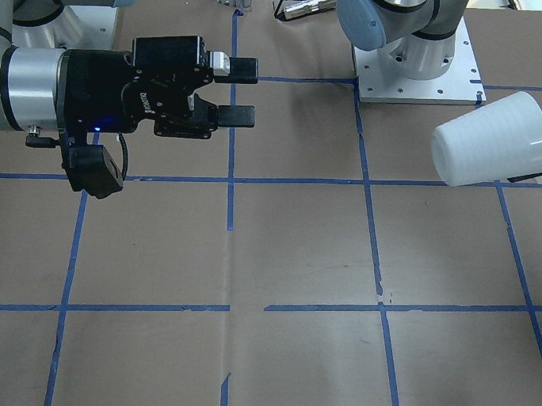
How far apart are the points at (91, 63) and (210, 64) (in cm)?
10.7
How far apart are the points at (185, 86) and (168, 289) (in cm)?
45.3
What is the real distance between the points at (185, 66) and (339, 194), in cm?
55.2
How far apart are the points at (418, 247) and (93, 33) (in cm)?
76.2
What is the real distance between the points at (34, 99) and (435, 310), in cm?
65.0
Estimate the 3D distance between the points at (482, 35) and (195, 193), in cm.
72.7
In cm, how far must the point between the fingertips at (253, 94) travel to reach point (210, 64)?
7.0
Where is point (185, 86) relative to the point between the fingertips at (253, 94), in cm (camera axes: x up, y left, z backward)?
-0.5, 5.8, 4.8
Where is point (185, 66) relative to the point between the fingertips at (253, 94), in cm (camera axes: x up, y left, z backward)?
0.5, 5.3, 7.4
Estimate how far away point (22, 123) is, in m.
0.501
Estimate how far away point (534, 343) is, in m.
0.842
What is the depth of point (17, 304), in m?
0.838
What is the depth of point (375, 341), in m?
0.831
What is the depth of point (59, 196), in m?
0.938
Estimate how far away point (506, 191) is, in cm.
98.3
